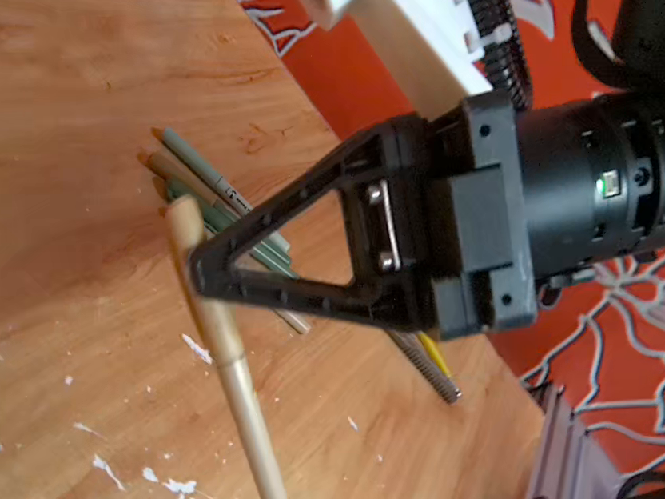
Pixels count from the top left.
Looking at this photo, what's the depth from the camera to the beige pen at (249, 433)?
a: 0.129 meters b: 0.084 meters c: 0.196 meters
c
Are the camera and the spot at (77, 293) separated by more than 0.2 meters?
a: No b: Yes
b
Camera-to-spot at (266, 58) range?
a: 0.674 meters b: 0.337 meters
a
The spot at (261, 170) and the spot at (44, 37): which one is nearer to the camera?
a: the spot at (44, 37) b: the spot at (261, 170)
a
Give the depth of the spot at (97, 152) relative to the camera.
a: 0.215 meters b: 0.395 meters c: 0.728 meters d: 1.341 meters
b
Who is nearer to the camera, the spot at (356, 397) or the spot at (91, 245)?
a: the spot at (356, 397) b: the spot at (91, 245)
b
